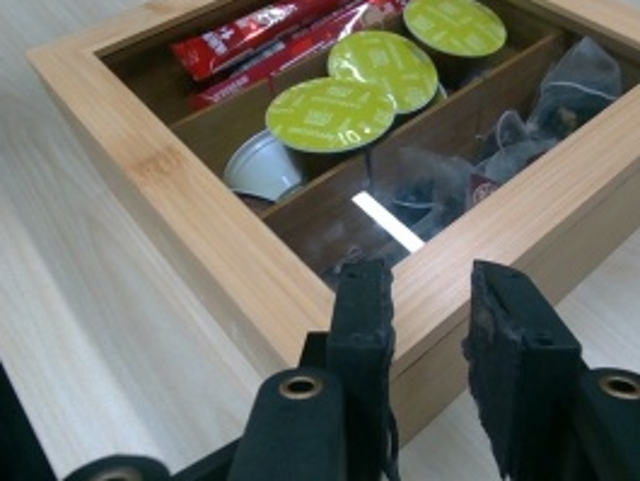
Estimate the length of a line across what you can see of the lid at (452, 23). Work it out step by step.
Actual size ≈ 5.2 cm
Endpoints: (408, 6), (503, 44)
Apparent size = sqrt((503 - 408)^2 + (44 - 6)^2) = 102 px
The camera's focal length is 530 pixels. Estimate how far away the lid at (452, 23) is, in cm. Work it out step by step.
Depth = focal length * actual size / apparent size = 530 * 5.2 / 102 = 27.0 cm
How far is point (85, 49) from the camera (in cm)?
23.8
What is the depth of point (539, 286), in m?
0.206
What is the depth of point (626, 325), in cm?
24.6
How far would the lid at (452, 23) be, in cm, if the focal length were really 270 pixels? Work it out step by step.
Depth = focal length * actual size / apparent size = 270 * 5.2 / 102 = 13.8 cm
